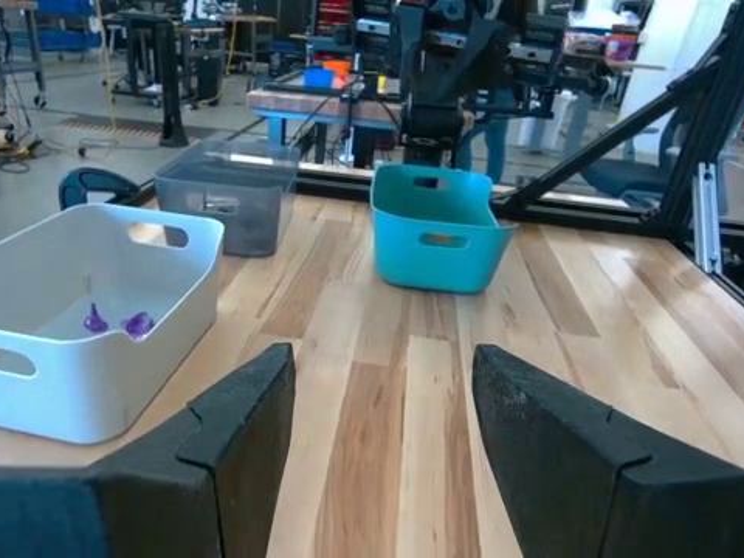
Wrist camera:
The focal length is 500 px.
1. I need to center on the teal bin @ 440,237. Shift left or right? Reply in plain English.
Relative to the end effector, the teal bin @ 440,237 falls on the right.
2. I need to center on the white bin @ 41,378. Shift left or right? Reply in plain English.
Relative to the end effector, the white bin @ 41,378 falls on the left.
3. need the TCP aimed at the white bin @ 41,378, camera frame up or down? Reply in plain English.
The gripper, to aim squarely at the white bin @ 41,378, must move in the image down.
4. What's the camera's distance to the teal bin @ 440,237? Reply in plain English.
The camera depth at the teal bin @ 440,237 is 19.4 inches.
5. How deep is the white bin @ 41,378 relative to the fingertips, in the gripper's pointing direction? Reply in plain English.
In the pointing direction, the distance still to close between the jaws and the white bin @ 41,378 is 5.8 inches.
